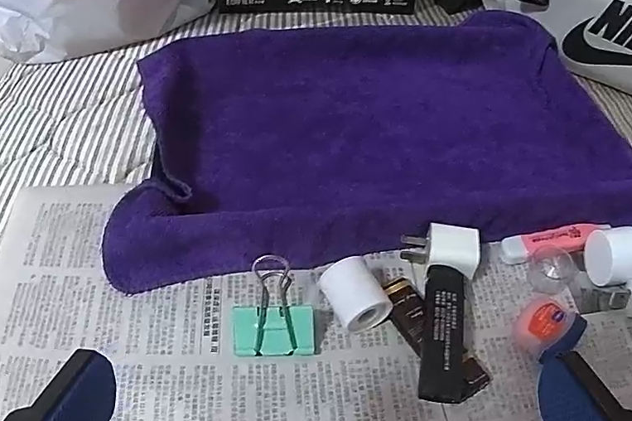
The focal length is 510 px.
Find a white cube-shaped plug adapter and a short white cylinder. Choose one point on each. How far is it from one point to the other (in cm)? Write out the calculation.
White cube-shaped plug adapter: pixel (450, 250), depth ≈ 27.7 cm
Short white cylinder: pixel (354, 292), depth ≈ 25.6 cm
Difference in the image plane ≈ 5.8 cm
Depth difference = 27.7 − 25.6 = 2.1 cm
Straight-line distance = √(difference in the image plane² + depth difference²) = √(5.8² + 2.1²) = 6.2 cm
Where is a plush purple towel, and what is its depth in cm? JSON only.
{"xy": [377, 124], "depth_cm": 38.0}
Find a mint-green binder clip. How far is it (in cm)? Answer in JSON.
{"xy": [274, 326], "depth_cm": 25.6}
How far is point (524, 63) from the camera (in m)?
0.429
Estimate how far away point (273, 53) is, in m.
0.411
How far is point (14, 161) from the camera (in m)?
0.357
